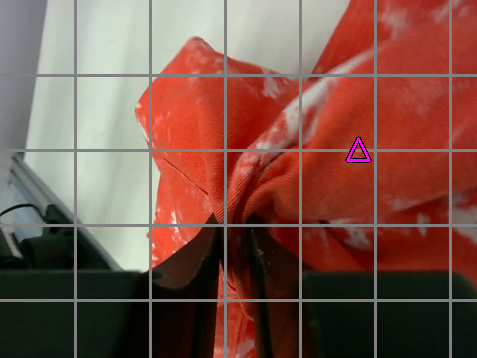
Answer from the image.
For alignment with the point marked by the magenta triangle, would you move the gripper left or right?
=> right
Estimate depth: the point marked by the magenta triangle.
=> 12.2 centimeters
